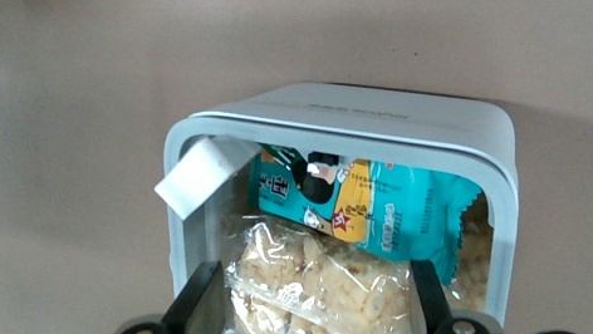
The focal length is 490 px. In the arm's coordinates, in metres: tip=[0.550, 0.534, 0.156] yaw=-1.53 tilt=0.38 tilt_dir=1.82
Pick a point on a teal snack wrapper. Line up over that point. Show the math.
Teal snack wrapper: pixel (396, 210)
Spot straight below the gripper: (356, 230)
Gap right in the picture ≈ 0.017 m
Gap up in the picture ≈ 0.011 m
Picture right, in the arm's axes = (cos(yaw), sin(yaw)) = (cos(-1.53), sin(-1.53)) = (0.041, -0.999)
Picture up, in the arm's axes = (-sin(yaw), cos(yaw)) = (0.999, 0.041)
Move = gap right × picture right + gap up × picture up = 0.017 × (0.041, -0.999) + 0.011 × (0.999, 0.041) = (0.012, -0.017) m
Goal = tip + move = (0.550, 0.534) + (0.012, -0.017) = (0.562, 0.517) m
Length of the move = √(0.012² + (-0.017)²) = 0.021 m
Already lined up (within 0.02 m)? 0.021 ≥ 0.02, so no
